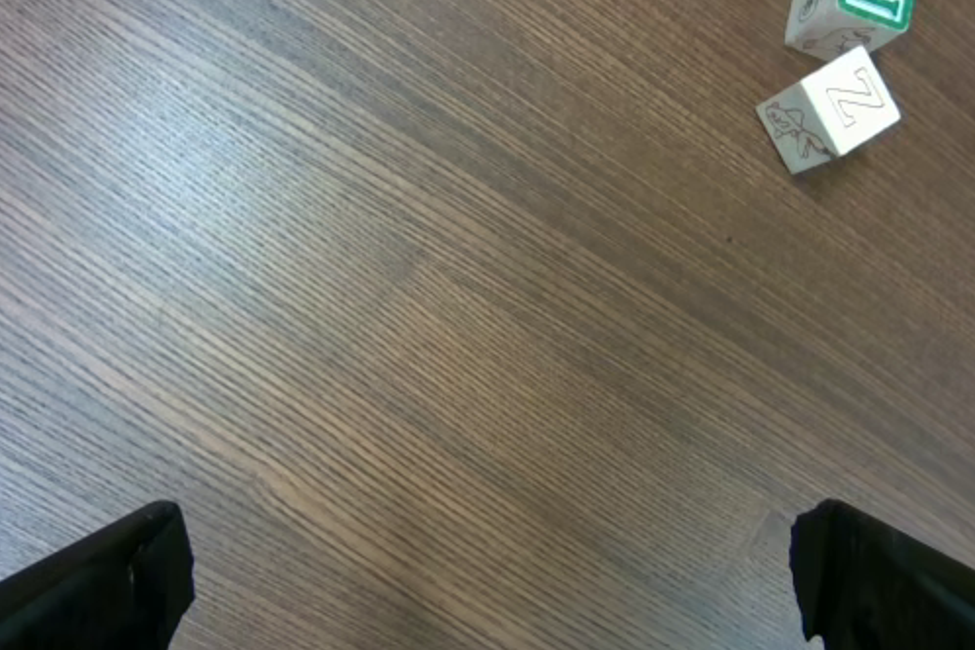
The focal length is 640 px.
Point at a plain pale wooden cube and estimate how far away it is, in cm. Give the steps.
Location: (835, 110)
Edges: (808, 77), (850, 150)
Span in the image = sqrt((850 - 808)^2 + (150 - 77)^2) = 84 px
Real span: about 3.0 cm
Depth = focal length * real span / span in the image = 640 * 3.0 / 84 = 22.9 cm
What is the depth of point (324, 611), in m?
0.21
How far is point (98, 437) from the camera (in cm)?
20.4
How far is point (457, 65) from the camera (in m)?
0.23
